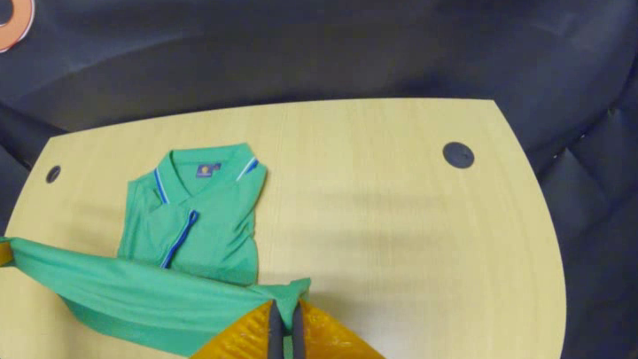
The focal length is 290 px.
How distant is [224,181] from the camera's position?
16.17 inches

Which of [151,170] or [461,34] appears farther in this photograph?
[151,170]

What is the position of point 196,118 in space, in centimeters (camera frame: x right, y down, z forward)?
(-24.4, -14.1, 51.7)

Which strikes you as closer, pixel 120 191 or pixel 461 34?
pixel 461 34

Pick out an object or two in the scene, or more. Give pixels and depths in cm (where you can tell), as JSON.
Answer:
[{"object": "hem", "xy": [131, 292]}, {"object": "shirt", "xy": [198, 226], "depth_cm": 36.1}]

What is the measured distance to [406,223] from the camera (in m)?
0.361

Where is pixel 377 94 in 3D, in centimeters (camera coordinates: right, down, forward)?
(11.5, -18.2, 50.8)

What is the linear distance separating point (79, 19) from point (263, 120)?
0.427 metres

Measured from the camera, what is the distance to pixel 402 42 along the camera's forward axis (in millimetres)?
395

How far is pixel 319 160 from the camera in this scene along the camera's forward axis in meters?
0.435

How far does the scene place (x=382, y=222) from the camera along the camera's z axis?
1.199 ft

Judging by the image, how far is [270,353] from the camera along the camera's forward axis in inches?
3.38

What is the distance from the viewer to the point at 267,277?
0.324 m

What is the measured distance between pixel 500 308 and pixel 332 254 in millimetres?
247

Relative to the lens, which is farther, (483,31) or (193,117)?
(193,117)

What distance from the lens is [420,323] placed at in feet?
0.910

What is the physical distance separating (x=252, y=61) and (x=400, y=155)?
299 millimetres

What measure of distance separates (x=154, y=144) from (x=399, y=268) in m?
0.494
